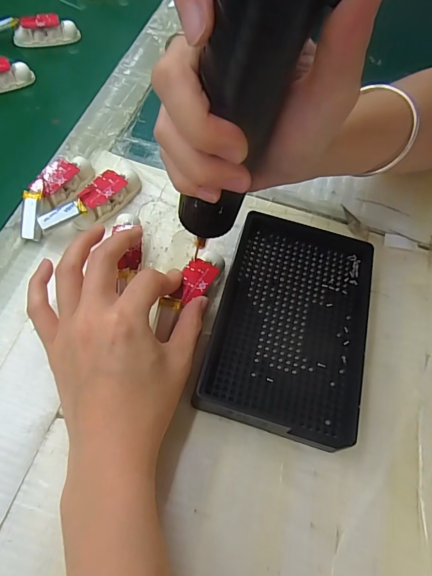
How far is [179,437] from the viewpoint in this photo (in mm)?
230

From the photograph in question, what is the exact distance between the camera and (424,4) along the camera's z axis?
54.5cm

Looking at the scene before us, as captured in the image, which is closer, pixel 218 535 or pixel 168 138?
pixel 168 138

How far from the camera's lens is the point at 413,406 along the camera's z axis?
0.261 metres

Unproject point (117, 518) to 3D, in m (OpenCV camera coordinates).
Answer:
(-0.045, 0.103, 0.170)

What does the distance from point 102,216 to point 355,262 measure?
0.616 feet

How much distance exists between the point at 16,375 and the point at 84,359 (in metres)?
0.068

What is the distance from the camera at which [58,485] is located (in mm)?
206

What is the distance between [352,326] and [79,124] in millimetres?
279

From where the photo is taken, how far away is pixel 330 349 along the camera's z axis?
25.3 cm

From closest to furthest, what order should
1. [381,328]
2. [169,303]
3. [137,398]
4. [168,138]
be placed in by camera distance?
[168,138], [137,398], [169,303], [381,328]

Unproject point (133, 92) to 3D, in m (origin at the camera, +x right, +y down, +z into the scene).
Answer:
(-0.080, -0.184, 0.358)

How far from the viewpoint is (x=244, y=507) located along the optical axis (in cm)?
21.8

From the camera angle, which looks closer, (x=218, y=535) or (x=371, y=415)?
(x=218, y=535)

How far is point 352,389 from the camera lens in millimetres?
242

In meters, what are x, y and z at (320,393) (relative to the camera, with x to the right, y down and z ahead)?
(0.060, 0.063, 0.238)

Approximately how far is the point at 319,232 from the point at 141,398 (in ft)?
0.553

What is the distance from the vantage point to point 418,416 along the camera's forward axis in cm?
25.8

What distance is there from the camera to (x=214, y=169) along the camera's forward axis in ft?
0.539

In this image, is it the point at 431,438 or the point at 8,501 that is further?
the point at 431,438

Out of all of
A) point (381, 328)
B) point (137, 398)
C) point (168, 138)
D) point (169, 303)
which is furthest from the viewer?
point (381, 328)

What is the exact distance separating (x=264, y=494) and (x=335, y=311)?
121 mm

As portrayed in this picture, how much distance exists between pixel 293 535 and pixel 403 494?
7.0cm
